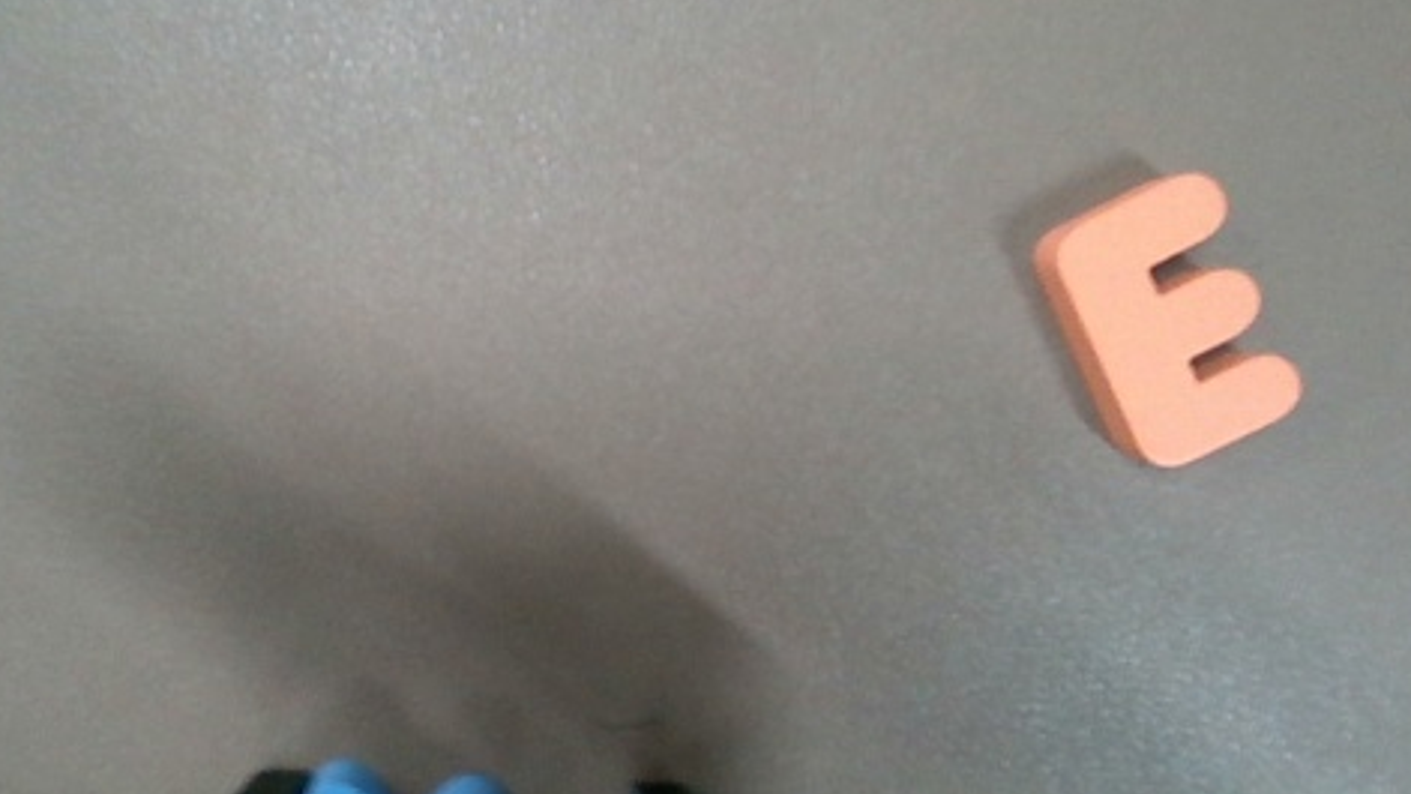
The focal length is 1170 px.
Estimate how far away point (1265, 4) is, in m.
0.138
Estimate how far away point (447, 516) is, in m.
0.148
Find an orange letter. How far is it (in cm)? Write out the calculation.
Location: (1175, 394)
Edge pixels: (1117, 200), (1222, 445)
Span in the image = √((1222 − 1117)² + (445 − 200)²) = 267 px
Actual span ≈ 3.2 cm
Distance from the camera = focal length × actual span / span in the image = 1170 × 3.2 / 267 = 14.0 cm
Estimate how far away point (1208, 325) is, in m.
0.135
